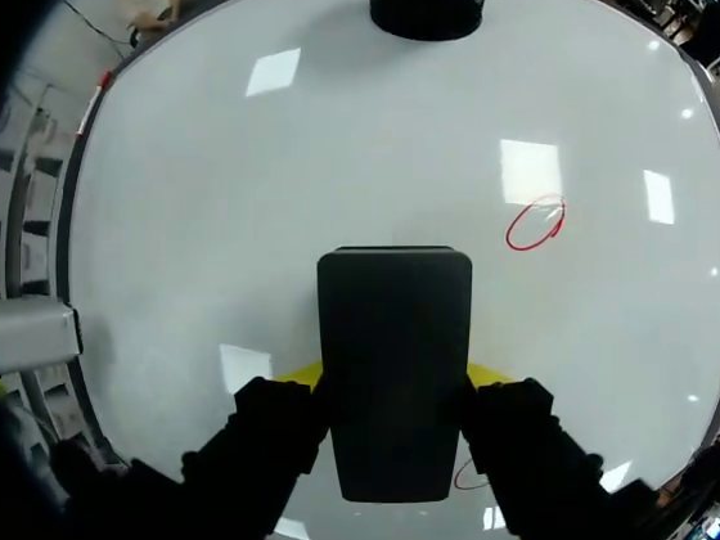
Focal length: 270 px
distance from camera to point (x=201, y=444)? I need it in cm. 16.3 cm
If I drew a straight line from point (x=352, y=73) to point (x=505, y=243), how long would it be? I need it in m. 0.135 m
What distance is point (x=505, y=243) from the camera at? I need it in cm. 12.2 cm
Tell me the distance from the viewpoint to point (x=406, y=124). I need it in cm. 13.0 cm
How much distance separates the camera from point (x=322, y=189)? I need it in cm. 13.9 cm
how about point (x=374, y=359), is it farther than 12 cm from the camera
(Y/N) N
